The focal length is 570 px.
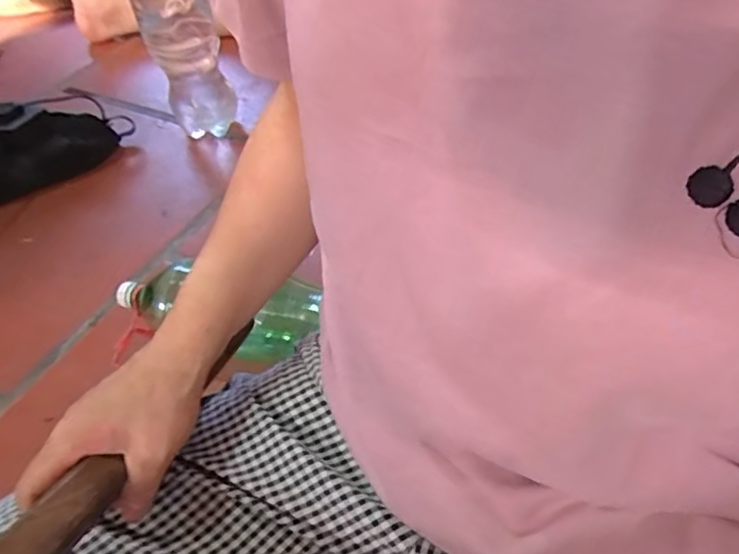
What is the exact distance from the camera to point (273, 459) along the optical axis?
0.379 metres

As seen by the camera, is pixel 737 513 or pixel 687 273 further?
pixel 737 513

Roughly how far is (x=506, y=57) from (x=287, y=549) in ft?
1.102

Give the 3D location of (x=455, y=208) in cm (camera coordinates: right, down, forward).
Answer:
(2.9, -2.3, 18.9)

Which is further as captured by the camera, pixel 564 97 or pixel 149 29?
pixel 149 29

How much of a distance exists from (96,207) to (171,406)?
0.629 m

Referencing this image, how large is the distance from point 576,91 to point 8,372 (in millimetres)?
733

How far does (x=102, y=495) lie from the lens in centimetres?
34.3

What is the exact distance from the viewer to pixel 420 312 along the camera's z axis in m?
0.235

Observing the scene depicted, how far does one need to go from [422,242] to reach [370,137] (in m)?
0.045

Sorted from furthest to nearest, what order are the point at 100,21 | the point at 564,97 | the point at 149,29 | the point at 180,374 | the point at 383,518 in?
the point at 100,21, the point at 149,29, the point at 180,374, the point at 383,518, the point at 564,97

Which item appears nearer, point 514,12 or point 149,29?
point 514,12

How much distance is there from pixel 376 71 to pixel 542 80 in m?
0.072

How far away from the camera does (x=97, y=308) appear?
75.1 cm

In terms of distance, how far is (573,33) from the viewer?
0.501 feet

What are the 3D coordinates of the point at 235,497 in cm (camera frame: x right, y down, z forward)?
(-8.6, 14.5, 38.1)

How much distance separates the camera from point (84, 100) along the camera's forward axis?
985mm

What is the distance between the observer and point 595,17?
15.0 cm

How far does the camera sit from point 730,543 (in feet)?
0.804

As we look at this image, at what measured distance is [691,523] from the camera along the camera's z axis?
0.245 metres

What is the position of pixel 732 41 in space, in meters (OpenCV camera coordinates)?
(0.085, -0.055, 0.127)

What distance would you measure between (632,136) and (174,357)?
1.017 ft

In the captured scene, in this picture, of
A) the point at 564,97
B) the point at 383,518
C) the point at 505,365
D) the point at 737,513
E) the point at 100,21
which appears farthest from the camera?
the point at 100,21
